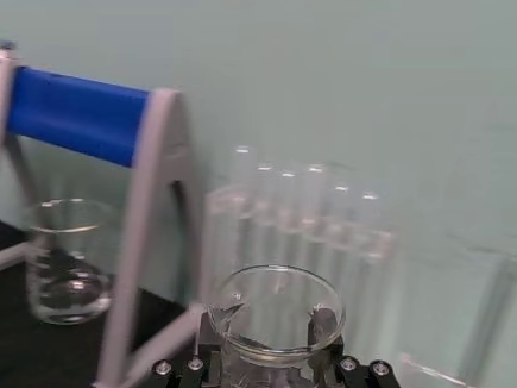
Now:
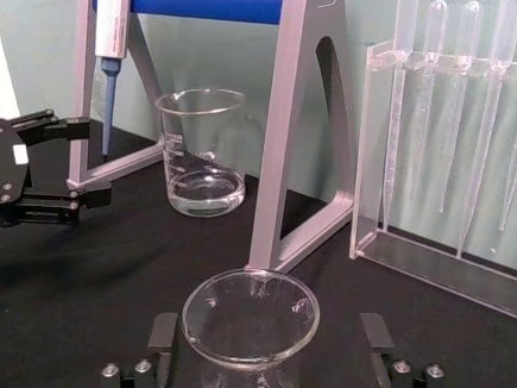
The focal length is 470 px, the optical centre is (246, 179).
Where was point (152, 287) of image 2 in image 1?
out of view
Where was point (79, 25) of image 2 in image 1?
out of view
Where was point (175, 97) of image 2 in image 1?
[47, 205]
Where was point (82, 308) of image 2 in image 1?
out of view
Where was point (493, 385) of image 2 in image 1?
out of view
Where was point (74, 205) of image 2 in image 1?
out of view
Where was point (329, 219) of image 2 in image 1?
[182, 331]
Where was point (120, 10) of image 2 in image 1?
out of view
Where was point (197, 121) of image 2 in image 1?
[62, 238]
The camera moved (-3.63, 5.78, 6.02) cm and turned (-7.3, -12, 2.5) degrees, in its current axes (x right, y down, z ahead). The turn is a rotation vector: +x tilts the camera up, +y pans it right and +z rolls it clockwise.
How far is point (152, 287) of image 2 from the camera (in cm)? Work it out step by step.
In image 1: out of view, so can't triangulate
Estimated depth ~ 39.2 cm
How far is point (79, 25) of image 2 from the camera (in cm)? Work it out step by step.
In image 1: out of view, so can't triangulate
Estimated depth ~ 50.3 cm
